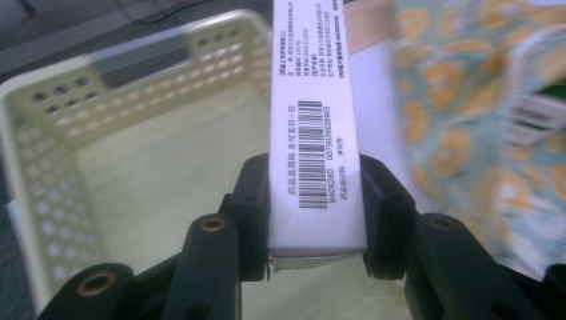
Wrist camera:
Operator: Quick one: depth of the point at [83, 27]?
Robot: Approximately 124.8 centimeters.
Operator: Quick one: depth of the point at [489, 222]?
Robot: Approximately 26.3 centimeters.
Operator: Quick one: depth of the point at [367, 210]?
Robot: Approximately 7.7 centimeters.
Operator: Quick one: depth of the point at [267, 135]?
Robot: Approximately 30.4 centimeters.
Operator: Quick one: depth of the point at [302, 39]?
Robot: Approximately 10.2 centimeters.
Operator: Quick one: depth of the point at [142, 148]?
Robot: Approximately 28.6 centimeters.
